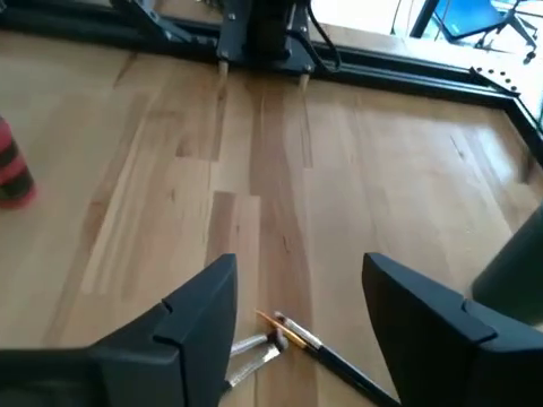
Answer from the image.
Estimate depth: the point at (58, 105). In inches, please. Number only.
15.1
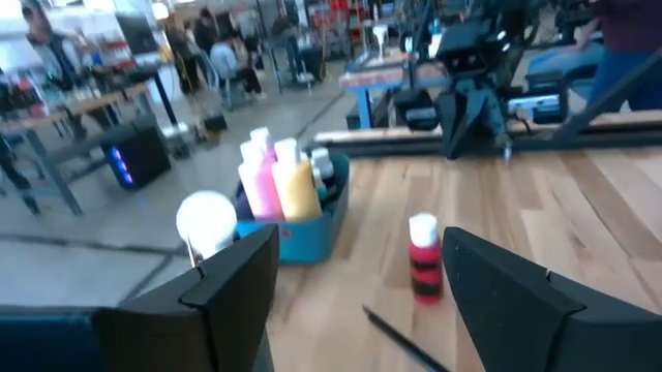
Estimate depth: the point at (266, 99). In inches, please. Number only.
212.1
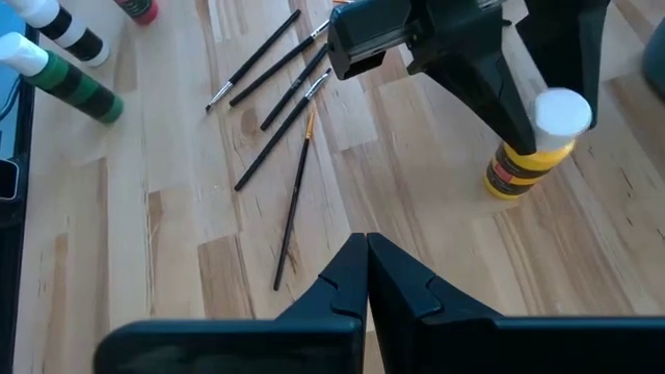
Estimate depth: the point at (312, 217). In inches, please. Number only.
10.9
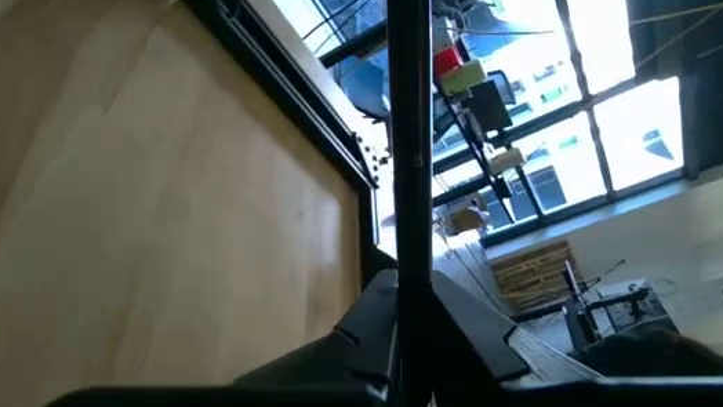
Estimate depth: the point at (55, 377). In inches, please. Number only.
7.9
